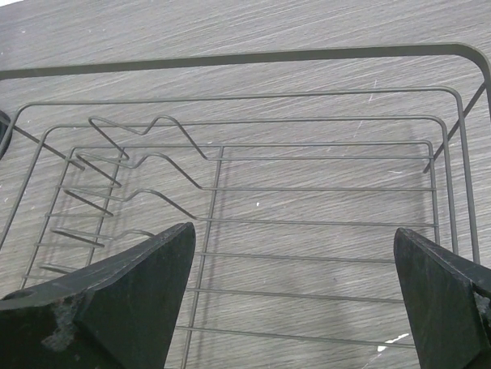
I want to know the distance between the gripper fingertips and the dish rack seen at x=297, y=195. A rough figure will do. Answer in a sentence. The dish rack seen at x=297, y=195 lies roughly 0.18 m from the fingertips.
